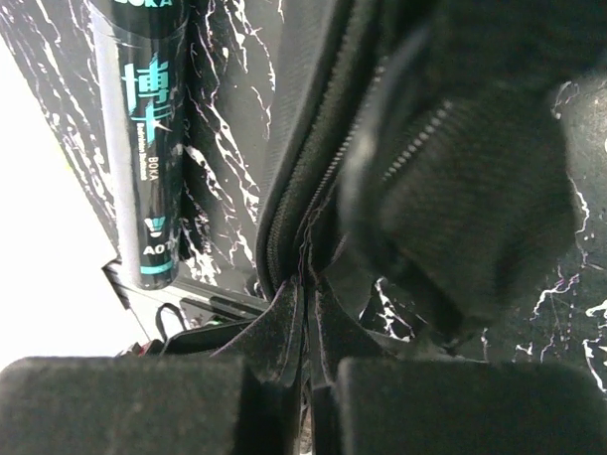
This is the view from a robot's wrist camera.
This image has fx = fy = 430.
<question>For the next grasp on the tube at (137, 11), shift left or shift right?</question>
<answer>It's left for the tube at (137, 11).</answer>
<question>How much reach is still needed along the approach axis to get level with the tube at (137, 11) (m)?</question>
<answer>0.209m ahead.</answer>
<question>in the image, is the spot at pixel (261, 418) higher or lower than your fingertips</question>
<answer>In the image, the spot at pixel (261, 418) appears lower than the fingertips.</answer>
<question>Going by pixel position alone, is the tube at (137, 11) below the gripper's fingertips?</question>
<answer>No.</answer>
